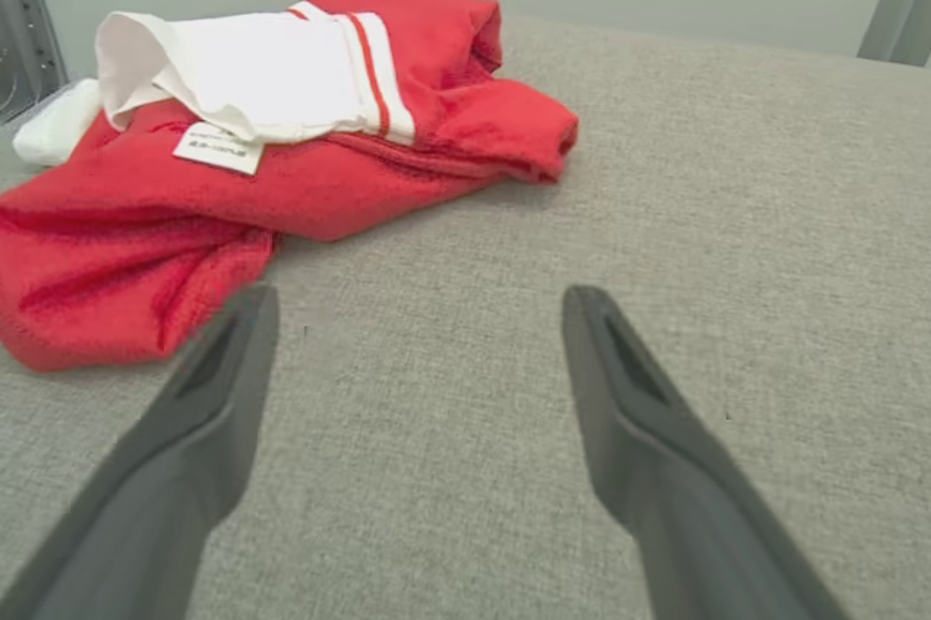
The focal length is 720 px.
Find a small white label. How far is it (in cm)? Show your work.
Position in the image: (217, 148)
Edge pixels: (181, 136), (260, 159)
Size in pixels = sqrt((260 - 181)**2 + (159 - 136)**2) = 82 px
Actual size ~ 2.6 cm
Distance = focal length * actual size / size in pixels = 720 * 2.6 / 82 = 22.8 cm
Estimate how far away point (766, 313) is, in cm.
23.2
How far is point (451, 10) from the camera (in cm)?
29.9
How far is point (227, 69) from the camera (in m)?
0.259
